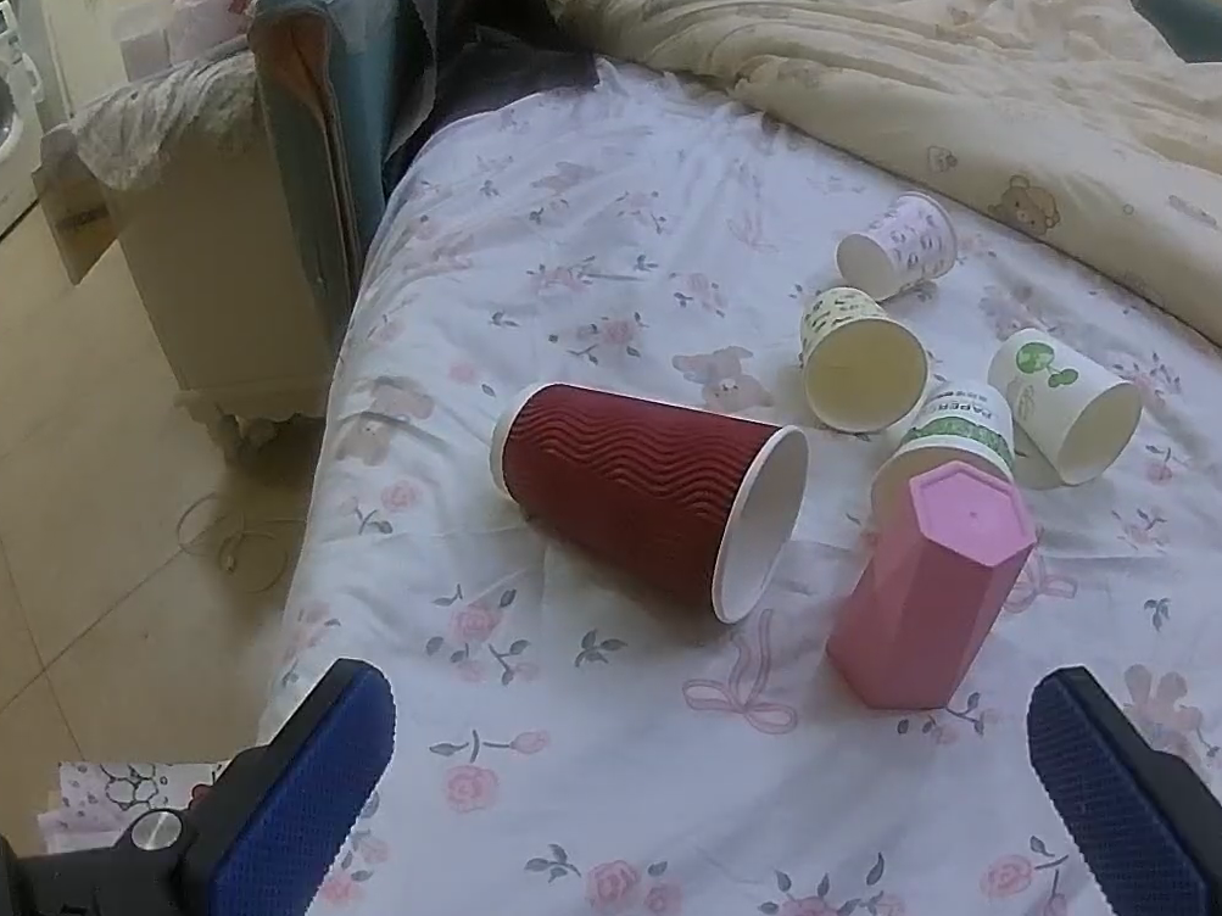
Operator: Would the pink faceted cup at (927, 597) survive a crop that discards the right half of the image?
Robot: No
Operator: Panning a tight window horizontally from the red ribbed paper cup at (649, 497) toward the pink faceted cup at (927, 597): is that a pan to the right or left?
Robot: Right
